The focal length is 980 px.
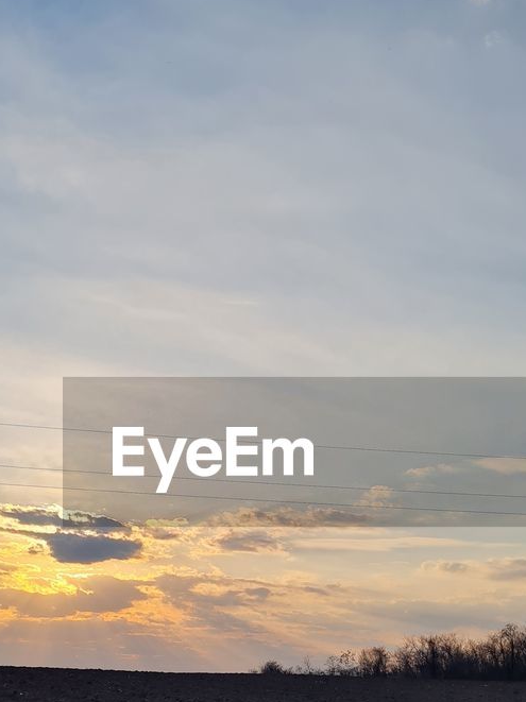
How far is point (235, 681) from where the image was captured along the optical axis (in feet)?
190

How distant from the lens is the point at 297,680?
205 ft

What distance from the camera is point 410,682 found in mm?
66212

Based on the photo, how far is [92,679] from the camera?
52.2 meters

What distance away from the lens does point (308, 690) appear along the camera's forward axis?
52470 millimetres

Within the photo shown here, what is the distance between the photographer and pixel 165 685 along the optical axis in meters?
50.0
